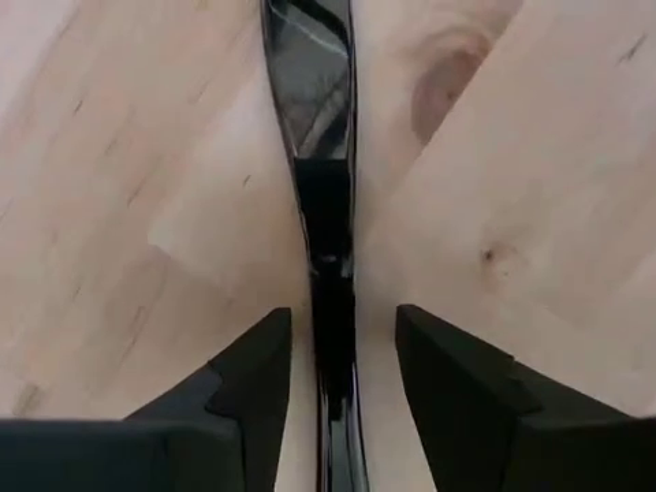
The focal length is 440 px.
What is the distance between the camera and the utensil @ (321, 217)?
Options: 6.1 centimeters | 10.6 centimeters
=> 10.6 centimeters
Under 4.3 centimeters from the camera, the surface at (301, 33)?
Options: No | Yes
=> No
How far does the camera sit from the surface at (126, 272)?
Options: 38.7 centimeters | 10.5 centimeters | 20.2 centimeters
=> 10.5 centimeters
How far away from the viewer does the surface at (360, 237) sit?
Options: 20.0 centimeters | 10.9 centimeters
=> 10.9 centimeters
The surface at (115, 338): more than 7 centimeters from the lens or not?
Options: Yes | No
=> Yes
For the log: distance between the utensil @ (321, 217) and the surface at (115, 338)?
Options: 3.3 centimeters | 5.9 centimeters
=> 5.9 centimeters
